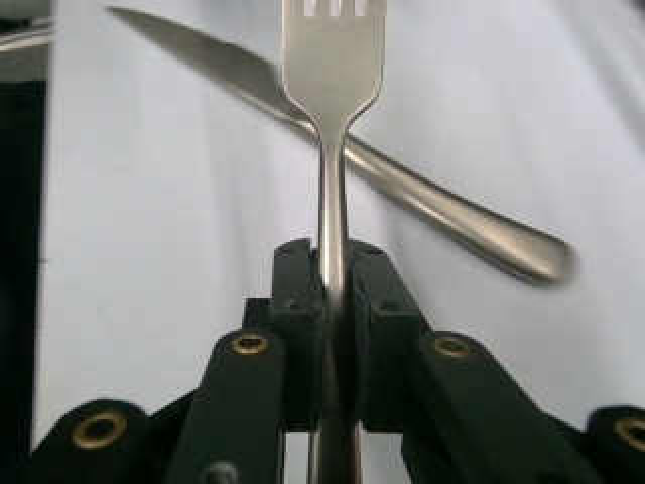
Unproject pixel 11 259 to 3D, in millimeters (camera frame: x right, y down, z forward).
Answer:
(-190, 11, 250)

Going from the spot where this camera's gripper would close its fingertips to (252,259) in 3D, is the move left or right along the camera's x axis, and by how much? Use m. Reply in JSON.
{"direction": "left", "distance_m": 0.023}

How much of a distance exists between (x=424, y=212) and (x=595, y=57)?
10.7 cm

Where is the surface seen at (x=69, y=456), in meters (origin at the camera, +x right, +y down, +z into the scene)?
(-0.030, 0.026, 0.049)

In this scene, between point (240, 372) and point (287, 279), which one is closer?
point (240, 372)

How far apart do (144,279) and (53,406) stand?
50 millimetres

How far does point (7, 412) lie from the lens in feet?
0.72

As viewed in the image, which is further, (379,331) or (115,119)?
(115,119)

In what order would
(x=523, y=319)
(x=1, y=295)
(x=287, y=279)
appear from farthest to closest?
(x=1, y=295) > (x=523, y=319) > (x=287, y=279)

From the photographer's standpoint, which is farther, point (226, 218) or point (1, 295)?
point (1, 295)

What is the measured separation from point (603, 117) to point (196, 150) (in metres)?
0.16

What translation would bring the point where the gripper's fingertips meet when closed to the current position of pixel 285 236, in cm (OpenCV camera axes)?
(-1.2, -0.8, 4.8)

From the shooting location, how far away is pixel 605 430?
0.06 m

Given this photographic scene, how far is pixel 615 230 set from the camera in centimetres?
16.3

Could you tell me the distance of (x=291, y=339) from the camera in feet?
0.25

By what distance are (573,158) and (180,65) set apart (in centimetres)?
16.7

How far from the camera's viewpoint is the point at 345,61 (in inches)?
5.14

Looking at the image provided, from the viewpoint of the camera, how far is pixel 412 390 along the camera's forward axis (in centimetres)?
7.4

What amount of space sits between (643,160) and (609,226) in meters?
0.03

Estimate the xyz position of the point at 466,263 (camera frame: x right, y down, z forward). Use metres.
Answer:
(0.050, 0.007, 0.158)

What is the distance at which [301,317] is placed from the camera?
7.5 cm

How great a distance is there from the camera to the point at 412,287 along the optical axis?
0.15 m

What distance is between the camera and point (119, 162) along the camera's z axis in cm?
17.2

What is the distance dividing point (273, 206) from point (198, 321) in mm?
50

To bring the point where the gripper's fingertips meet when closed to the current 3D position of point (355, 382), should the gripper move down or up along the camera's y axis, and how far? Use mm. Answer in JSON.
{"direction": "down", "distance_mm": 19}

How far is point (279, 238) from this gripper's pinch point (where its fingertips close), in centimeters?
5.0

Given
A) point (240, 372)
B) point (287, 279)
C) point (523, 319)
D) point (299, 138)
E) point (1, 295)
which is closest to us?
point (240, 372)
